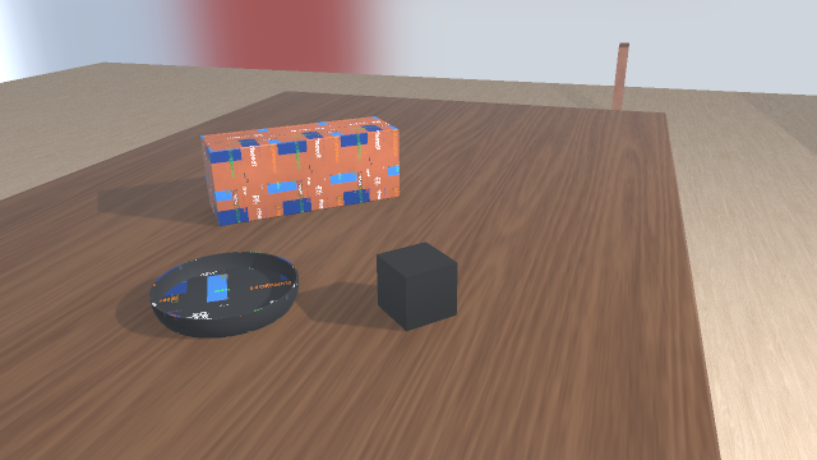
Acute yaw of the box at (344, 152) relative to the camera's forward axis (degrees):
66°
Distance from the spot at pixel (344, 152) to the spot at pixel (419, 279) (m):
0.206 metres
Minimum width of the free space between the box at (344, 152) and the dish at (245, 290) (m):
0.084 metres
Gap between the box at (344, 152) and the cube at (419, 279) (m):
0.166 metres
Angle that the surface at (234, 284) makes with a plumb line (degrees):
90°
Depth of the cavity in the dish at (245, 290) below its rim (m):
0.011 metres
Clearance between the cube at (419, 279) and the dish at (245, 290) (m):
0.049 metres
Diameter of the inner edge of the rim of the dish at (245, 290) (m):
0.085 metres
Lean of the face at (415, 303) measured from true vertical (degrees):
0°
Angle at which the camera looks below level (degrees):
23°
